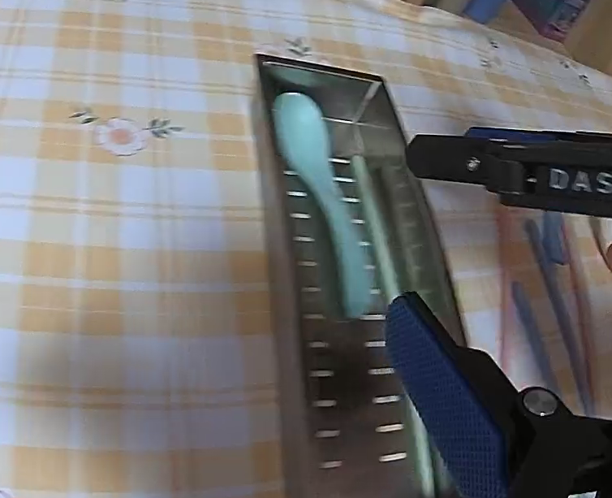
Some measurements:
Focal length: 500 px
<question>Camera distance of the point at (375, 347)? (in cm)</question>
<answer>27.5</answer>
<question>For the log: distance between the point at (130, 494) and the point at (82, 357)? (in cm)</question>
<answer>6.7</answer>
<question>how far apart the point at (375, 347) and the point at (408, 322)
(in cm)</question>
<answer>16.8</answer>
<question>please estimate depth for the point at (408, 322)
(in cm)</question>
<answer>11.2</answer>
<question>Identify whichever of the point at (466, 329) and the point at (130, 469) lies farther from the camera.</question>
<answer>point at (466, 329)</answer>
